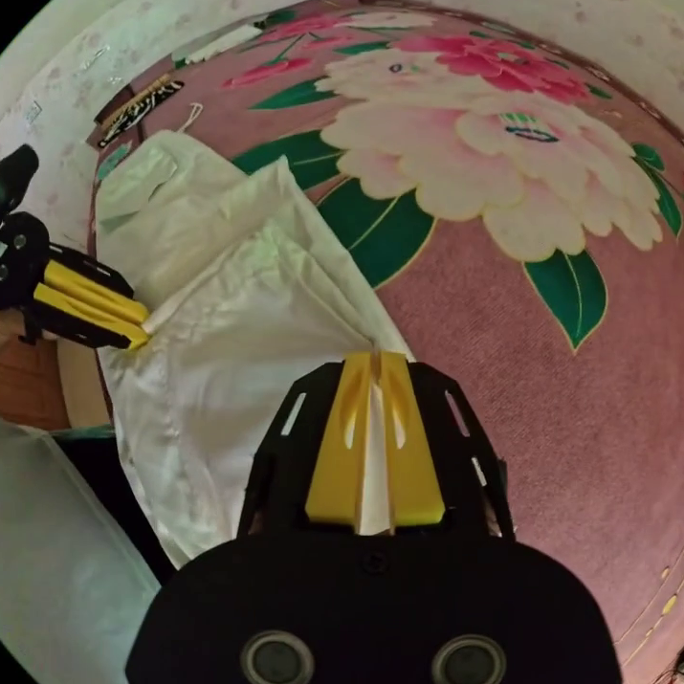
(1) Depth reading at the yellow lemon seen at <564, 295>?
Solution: no yellow lemon in view
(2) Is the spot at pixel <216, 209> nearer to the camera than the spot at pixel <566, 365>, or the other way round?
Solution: the spot at pixel <566, 365>
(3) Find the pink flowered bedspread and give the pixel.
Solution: <524, 349>
